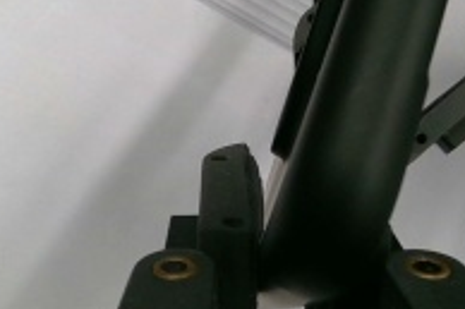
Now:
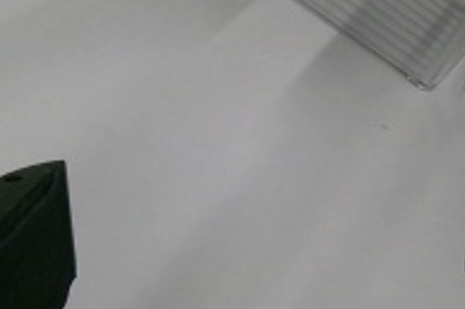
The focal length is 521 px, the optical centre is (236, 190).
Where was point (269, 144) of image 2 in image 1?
[177, 162]
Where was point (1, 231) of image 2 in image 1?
on the gripper
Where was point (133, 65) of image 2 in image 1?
[17, 98]
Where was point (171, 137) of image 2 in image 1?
[71, 174]
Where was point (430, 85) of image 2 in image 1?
hidden
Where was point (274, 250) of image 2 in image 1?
hidden
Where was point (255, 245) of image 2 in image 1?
hidden
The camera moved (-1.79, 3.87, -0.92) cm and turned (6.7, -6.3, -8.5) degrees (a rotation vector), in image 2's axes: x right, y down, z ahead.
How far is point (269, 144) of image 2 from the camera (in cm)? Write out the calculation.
Match in image 1: (177, 162)
Lens distortion: small
With the camera's turn undone = (177, 162) rotated by (-6.7, 6.3, 8.5) degrees = (235, 219)
Shift in y = 219 − 144 = 75 px
Pixels from centre = 219 − 190 = 29 px
Depth = (focal length × move down − pixels from centre × move ahead) / shift = (521 × 3.87 − 29 × (-0.92)) / 75 = (2016.27 − (-26.68)) / 75 = 2042.95 / 75 = 27.2 cm
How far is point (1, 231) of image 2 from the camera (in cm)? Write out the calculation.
Match in image 1: it moves with the camera, so can't triangulate
Estimated depth ≈ 7.7 cm
